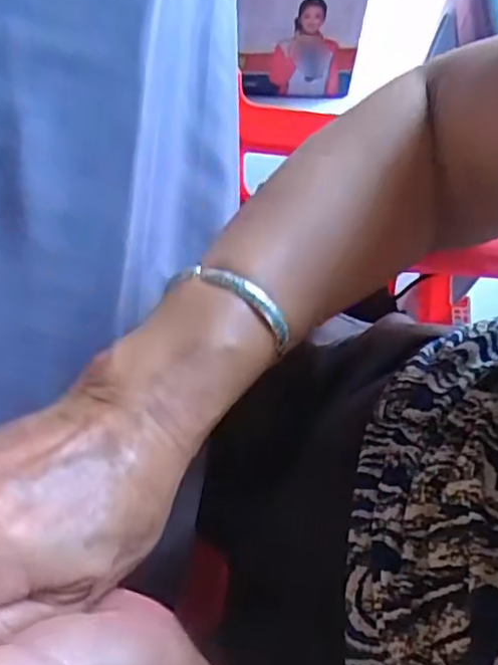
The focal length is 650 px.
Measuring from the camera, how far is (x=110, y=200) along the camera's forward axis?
357 mm

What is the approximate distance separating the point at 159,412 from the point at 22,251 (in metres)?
0.15

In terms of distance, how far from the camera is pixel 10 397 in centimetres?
31.0

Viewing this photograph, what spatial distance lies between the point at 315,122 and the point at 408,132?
1.746ft

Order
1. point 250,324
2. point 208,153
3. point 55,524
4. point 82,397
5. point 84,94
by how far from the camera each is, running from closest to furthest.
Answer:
point 55,524, point 82,397, point 250,324, point 84,94, point 208,153

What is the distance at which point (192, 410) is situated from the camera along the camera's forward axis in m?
0.24

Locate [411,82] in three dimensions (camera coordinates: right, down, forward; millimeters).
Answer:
(77, -116, 327)

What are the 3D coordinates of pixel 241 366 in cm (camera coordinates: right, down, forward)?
(-0.3, 1.4, 25.4)

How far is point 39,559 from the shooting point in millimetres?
180

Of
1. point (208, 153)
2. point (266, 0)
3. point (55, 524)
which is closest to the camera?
point (55, 524)

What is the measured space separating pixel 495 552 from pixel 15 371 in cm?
23.1

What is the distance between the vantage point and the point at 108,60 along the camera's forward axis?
0.40m

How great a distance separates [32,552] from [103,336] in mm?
170

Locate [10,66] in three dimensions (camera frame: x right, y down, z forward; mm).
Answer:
(-136, -148, 393)

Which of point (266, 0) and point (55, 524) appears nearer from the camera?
point (55, 524)

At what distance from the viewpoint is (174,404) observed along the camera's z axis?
24.0cm

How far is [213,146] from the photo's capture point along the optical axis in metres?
0.46

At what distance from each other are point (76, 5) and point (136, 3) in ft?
0.13

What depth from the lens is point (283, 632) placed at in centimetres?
41.3

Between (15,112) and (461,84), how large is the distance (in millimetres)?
235

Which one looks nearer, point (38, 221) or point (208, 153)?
point (38, 221)

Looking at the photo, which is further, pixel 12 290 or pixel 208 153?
pixel 208 153

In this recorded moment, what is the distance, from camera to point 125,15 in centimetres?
42.5
